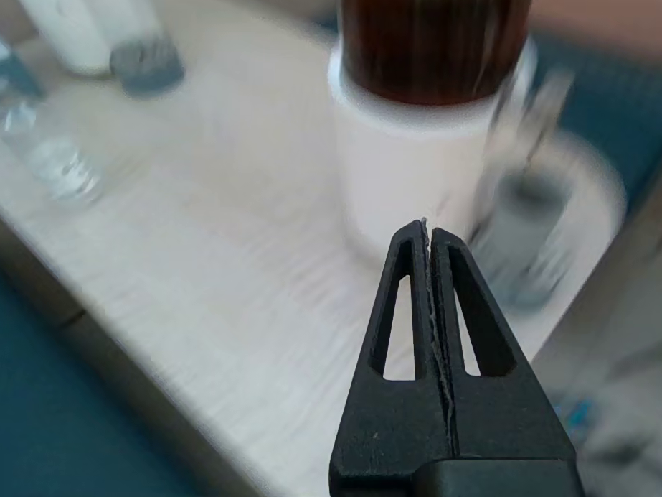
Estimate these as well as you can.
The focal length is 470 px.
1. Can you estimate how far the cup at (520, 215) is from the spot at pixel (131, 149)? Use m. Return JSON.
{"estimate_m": 0.712}
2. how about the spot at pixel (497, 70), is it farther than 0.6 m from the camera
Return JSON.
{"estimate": false}
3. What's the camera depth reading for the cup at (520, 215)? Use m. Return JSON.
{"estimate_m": 0.486}
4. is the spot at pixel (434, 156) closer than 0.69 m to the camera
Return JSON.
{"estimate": true}
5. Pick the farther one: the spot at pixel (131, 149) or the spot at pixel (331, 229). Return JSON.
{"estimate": "spot at pixel (131, 149)"}
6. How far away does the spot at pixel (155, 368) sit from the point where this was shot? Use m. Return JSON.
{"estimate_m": 0.592}
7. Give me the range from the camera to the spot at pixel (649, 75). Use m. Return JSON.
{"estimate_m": 1.138}
